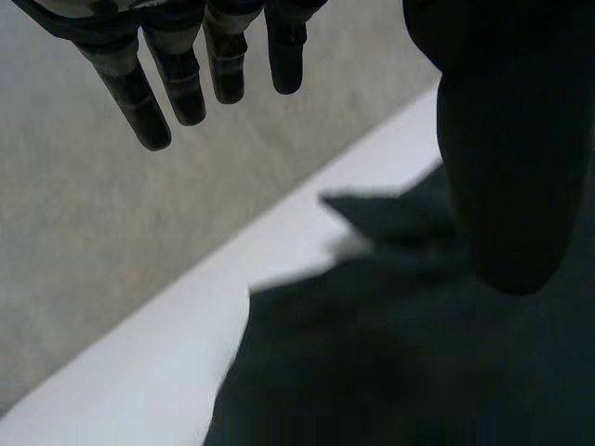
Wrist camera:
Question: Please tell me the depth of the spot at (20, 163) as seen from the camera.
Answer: about 48.6 cm

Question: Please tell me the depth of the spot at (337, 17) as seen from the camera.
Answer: about 66.0 cm

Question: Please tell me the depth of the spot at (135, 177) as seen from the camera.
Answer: about 55.1 cm

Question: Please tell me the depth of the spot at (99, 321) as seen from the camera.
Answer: about 55.8 cm

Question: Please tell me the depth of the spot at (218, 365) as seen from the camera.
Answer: about 33.8 cm

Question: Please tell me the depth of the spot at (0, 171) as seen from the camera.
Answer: about 47.7 cm

